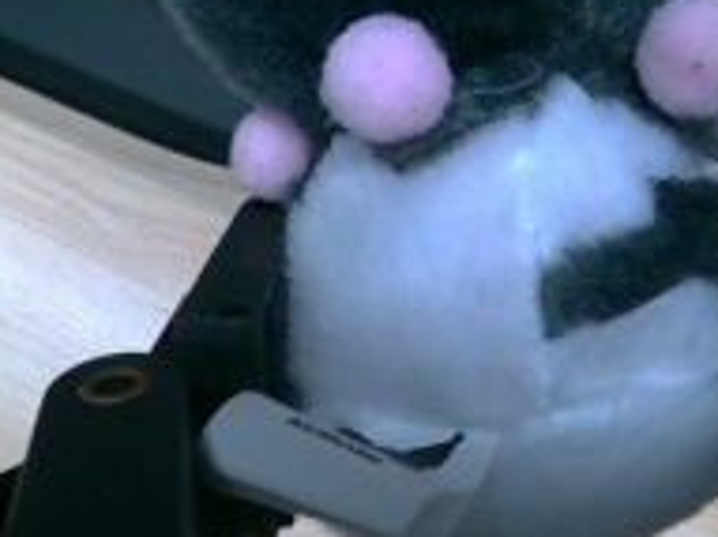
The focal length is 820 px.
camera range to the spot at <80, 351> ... 285mm.
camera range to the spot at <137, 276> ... 281mm.
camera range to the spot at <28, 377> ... 288mm.
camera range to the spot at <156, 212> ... 278mm.
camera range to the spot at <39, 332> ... 286mm.
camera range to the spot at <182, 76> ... 272mm.
